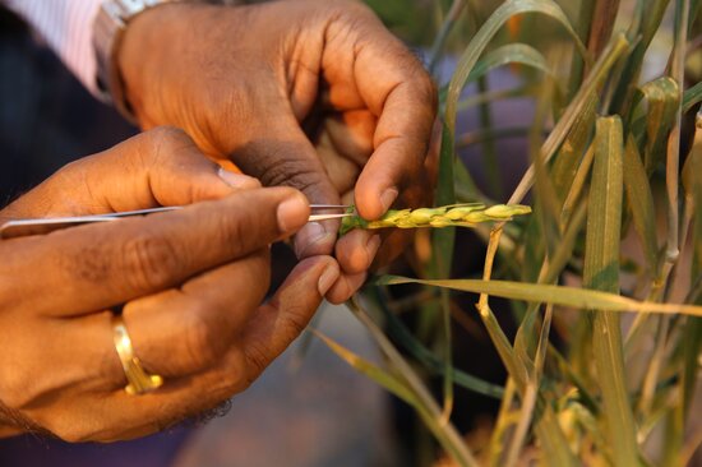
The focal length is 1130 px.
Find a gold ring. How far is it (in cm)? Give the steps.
Position in the image: (132, 363)
Opposite edges: (112, 315), (146, 392)
Size in pixels = sqrt((146 - 112)**2 + (392 - 315)**2) = 84 px
True size ~ 2.1 cm
Distance from the camera = focal length * true size / size in pixels = 1130 * 2.1 / 84 = 28.2 cm
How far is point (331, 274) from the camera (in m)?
0.31
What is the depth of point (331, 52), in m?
0.37
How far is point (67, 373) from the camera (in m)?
0.29
